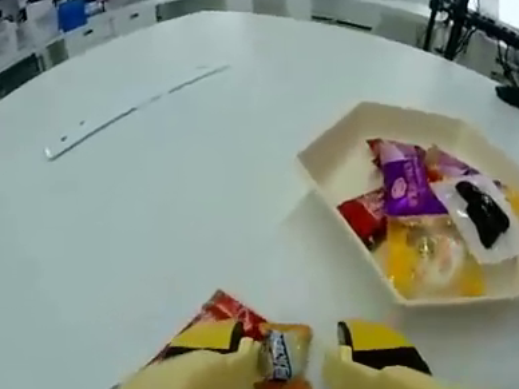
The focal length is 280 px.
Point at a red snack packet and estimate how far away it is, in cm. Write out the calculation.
Location: (363, 210)
Endpoints: (359, 197), (377, 242)
Apparent size = √((377 - 359)² + (242 - 197)²) = 48 px
Real size ≈ 3.0 cm
Depth = focal length × real size / apparent size = 280 × 3.0 / 48 = 17.5 cm
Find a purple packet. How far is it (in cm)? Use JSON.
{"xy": [409, 197], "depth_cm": 16.1}
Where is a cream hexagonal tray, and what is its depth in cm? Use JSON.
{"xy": [339, 167], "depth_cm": 21.7}
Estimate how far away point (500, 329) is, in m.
0.129
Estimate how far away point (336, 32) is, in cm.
59.8
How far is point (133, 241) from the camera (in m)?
0.168
